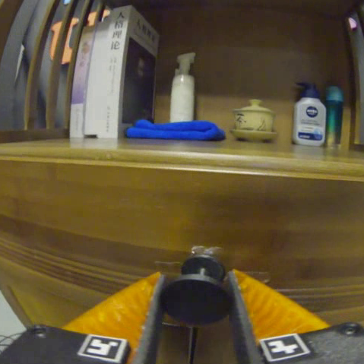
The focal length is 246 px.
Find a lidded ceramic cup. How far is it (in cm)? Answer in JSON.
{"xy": [254, 120], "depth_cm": 39.3}
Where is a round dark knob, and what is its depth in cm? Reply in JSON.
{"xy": [197, 295], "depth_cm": 10.6}
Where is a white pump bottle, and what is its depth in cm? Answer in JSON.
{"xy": [183, 89], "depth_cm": 42.6}
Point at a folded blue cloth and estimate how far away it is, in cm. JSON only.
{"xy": [177, 130], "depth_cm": 34.9}
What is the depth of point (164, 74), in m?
0.470
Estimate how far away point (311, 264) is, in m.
0.138
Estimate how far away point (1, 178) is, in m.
0.162
